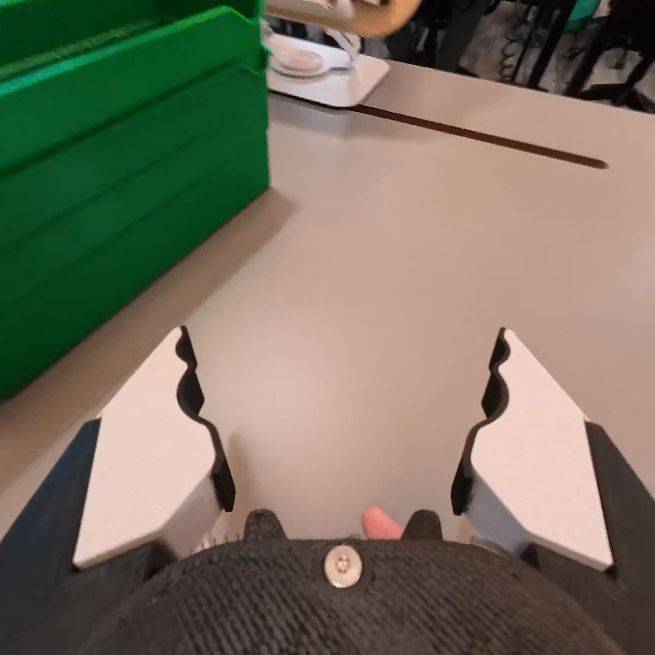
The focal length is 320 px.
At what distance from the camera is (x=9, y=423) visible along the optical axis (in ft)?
0.64

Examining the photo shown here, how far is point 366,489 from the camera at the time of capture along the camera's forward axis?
0.17m

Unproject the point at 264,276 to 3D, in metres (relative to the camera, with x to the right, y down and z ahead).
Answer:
(-0.049, -0.039, 0.260)

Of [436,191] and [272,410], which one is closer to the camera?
[272,410]

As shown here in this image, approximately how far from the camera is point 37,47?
0.21m

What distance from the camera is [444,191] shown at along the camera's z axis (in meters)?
0.33

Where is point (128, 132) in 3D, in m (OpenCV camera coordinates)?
(-0.107, -0.105, 0.186)

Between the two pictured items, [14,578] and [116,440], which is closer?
[14,578]

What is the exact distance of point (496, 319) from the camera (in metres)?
0.24

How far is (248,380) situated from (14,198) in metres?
0.14

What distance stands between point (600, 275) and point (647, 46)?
87.09 inches

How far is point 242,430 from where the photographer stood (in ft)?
0.63

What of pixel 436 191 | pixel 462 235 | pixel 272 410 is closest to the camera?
pixel 272 410

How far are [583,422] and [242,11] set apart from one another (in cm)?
31.1

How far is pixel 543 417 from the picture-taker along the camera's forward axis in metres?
0.08

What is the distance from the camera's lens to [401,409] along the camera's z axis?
7.82 inches

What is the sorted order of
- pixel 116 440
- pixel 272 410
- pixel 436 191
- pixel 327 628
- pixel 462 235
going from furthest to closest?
pixel 436 191, pixel 462 235, pixel 272 410, pixel 116 440, pixel 327 628

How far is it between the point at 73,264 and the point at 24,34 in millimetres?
140

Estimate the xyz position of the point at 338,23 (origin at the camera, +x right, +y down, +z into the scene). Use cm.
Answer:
(1.3, -29.5, 32.8)

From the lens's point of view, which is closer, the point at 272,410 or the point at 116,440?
the point at 116,440

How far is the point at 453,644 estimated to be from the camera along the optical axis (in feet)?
0.13

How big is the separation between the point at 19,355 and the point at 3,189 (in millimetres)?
94

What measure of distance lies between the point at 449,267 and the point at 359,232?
86 millimetres
